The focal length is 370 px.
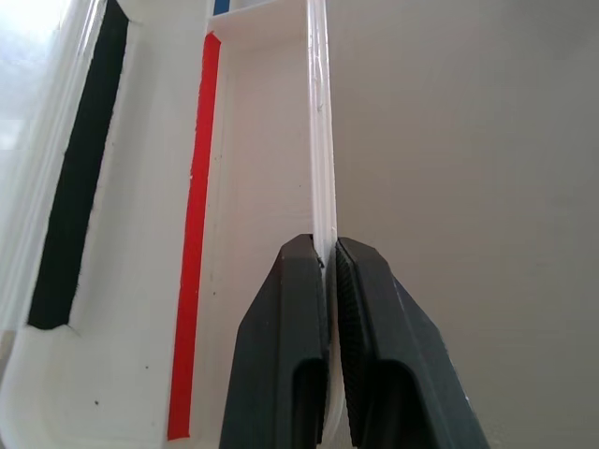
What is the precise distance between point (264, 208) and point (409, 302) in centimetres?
7.6

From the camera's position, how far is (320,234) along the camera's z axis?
0.291 ft

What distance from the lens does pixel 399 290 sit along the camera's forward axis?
69 millimetres

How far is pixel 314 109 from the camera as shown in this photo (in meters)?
0.101

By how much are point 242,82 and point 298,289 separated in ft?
0.383

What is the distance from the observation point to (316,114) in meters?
0.100

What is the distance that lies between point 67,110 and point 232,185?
0.062 meters

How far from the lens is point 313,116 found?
10.0cm

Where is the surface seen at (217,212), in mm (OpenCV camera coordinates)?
(-30, -5, 135)

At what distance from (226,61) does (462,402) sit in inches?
6.07

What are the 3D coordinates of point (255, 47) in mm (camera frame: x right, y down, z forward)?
(-19, -79, 161)

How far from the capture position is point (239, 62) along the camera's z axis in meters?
0.160

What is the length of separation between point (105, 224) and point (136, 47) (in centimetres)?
7.8

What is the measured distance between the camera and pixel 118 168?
13.9 cm

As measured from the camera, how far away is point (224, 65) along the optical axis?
159 mm

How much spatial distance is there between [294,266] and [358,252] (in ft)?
0.049

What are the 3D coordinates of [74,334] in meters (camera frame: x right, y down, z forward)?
(-0.075, 0.036, 0.121)

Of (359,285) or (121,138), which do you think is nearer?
(359,285)

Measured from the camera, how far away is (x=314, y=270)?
7.2cm

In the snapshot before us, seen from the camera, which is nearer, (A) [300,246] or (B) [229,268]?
(A) [300,246]
